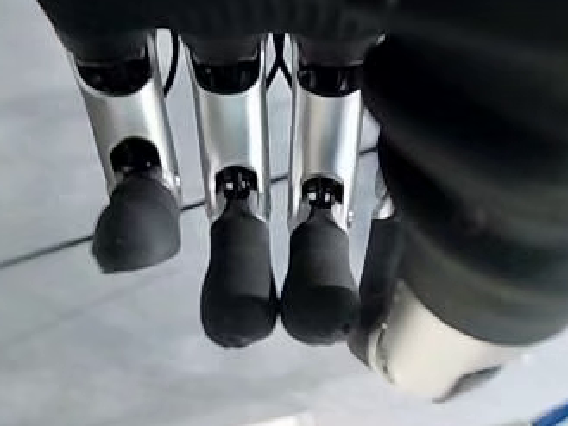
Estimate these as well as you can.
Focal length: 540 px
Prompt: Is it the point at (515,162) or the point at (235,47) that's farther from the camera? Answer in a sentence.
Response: Of the two, the point at (515,162) and the point at (235,47), the farther is the point at (235,47).

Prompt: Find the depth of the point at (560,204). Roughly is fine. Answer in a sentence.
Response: The estimated depth of the point at (560,204) from the camera is 64 mm.

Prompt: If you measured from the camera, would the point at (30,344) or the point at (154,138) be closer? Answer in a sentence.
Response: Comparing the point at (30,344) and the point at (154,138), the smaller distance from the camera belongs to the point at (154,138).

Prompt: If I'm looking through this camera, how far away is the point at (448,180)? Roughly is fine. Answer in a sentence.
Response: Seen from the camera, the point at (448,180) lies at a depth of 74 mm.

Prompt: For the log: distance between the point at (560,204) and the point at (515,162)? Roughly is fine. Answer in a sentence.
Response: From the point at (560,204) to the point at (515,162) it is 7 mm.

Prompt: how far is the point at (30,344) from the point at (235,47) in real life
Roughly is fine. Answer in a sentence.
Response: distance from the point at (235,47) to the point at (30,344) is roughly 485 mm

